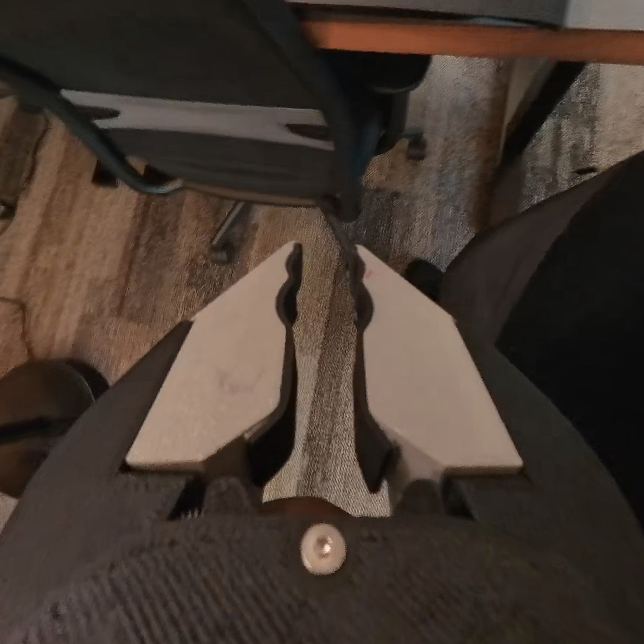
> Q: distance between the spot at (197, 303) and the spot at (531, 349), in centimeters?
104.3 centimetres
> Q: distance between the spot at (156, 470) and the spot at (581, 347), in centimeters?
18.5 centimetres
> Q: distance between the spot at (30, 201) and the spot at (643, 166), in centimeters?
157.8 centimetres
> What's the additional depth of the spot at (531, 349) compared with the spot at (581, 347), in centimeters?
2.7 centimetres
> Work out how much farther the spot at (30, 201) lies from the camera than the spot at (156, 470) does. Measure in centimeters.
117.4 centimetres
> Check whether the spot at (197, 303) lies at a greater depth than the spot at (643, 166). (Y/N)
Y
